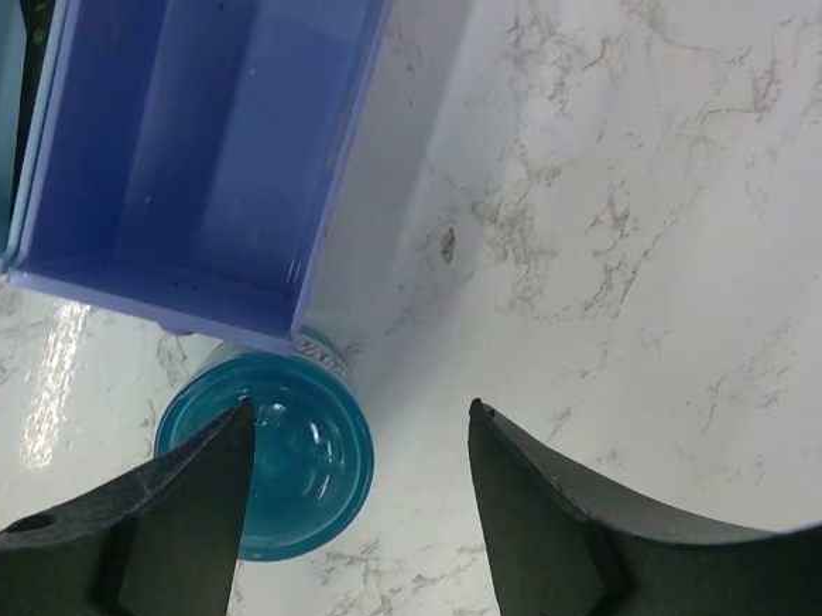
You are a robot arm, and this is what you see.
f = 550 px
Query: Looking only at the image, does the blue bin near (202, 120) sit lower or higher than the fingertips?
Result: Higher.
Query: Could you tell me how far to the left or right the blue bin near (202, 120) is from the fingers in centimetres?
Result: Left by 5.8 cm.
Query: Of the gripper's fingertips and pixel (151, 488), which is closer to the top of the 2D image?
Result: The gripper's fingertips.
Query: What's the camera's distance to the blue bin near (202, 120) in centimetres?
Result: 20.4 cm.
